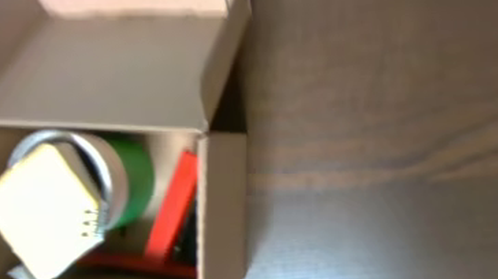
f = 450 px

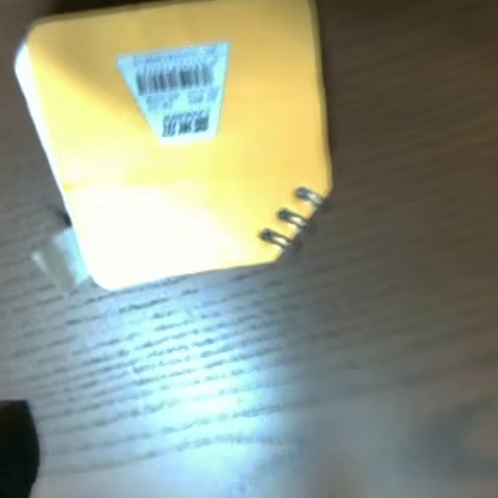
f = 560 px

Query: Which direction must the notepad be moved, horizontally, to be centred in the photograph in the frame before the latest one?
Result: right
